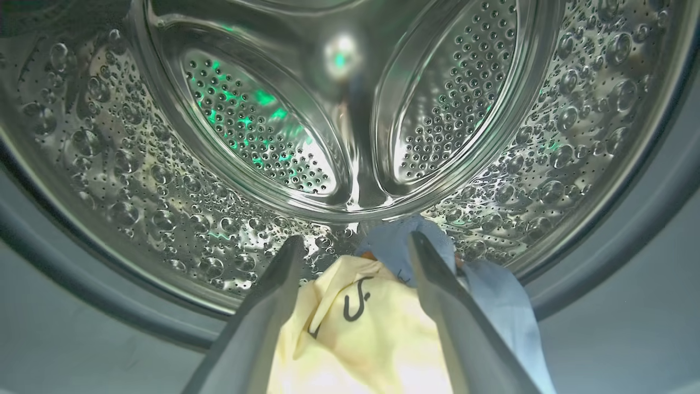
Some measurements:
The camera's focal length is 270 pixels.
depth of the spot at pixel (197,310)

19.9 cm

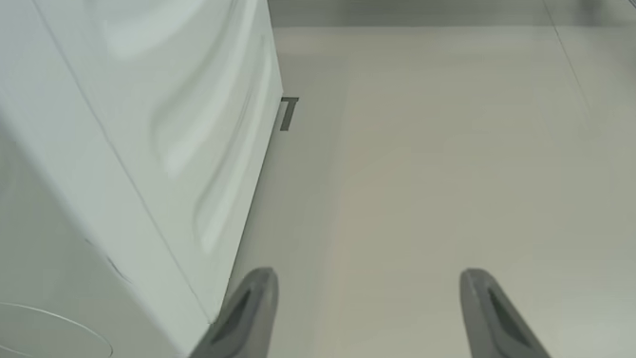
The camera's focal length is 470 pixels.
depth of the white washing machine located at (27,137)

22.9 cm

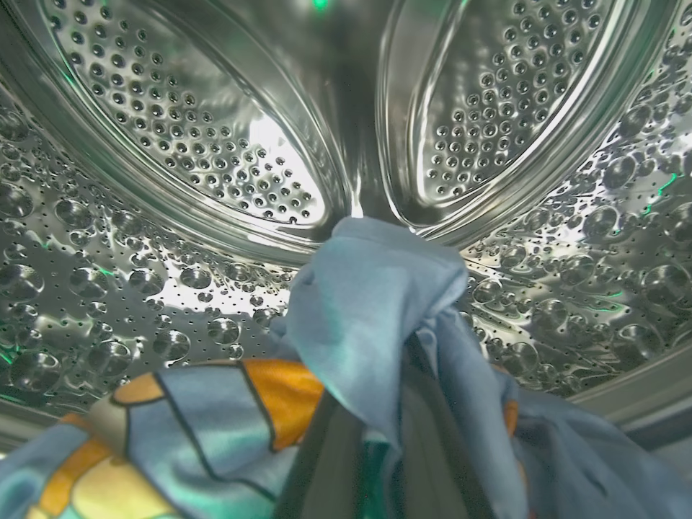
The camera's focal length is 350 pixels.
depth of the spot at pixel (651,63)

22.1 cm

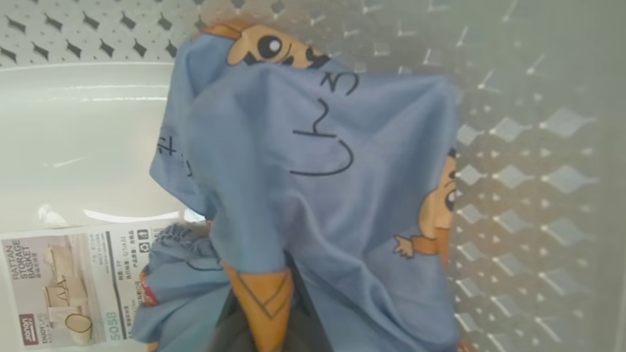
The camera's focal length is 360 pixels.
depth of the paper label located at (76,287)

13.8 cm

